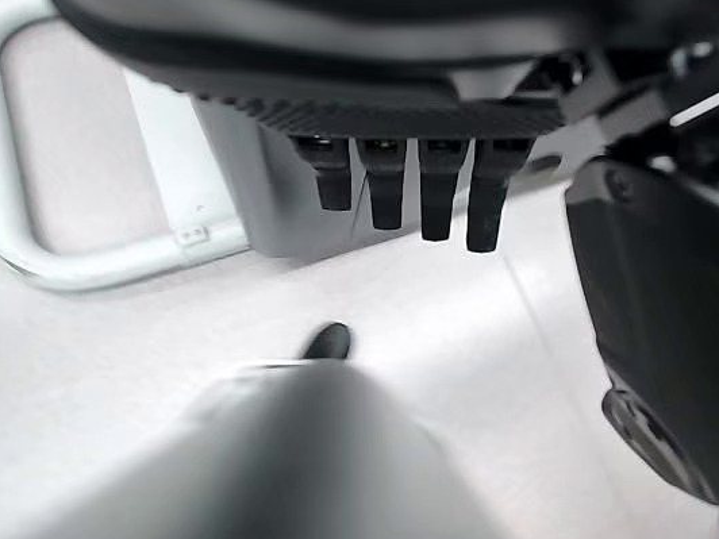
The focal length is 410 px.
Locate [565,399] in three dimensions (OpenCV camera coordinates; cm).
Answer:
(32.5, 20.5, 61.4)

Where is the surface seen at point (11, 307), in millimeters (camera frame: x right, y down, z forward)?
(-448, 48, 580)

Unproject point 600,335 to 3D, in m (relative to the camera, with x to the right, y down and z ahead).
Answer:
(0.053, 0.015, 0.085)

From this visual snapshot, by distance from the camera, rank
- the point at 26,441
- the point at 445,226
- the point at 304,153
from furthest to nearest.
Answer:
the point at 26,441 > the point at 445,226 > the point at 304,153

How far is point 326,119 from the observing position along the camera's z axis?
0.245ft

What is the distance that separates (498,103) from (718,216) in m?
0.038

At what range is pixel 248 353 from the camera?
59.2 cm

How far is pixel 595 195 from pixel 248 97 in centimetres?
6.2

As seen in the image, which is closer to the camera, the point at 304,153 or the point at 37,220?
the point at 304,153

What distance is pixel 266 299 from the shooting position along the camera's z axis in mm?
614

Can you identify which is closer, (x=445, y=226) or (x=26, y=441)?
(x=445, y=226)

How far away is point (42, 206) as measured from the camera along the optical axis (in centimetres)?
62.7

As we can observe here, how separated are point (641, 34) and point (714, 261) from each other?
36 millimetres

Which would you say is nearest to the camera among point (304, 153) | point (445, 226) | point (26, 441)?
point (304, 153)

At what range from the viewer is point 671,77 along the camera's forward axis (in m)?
0.056

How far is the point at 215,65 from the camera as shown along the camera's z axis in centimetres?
6.0

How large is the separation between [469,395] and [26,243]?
2.124ft

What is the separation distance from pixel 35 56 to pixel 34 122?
0.121 meters

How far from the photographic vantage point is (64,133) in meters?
0.658

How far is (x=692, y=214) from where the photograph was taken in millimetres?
57

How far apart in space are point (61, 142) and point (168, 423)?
1.454 ft

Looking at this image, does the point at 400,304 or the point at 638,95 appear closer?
the point at 638,95

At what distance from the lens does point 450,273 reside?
2.147 feet
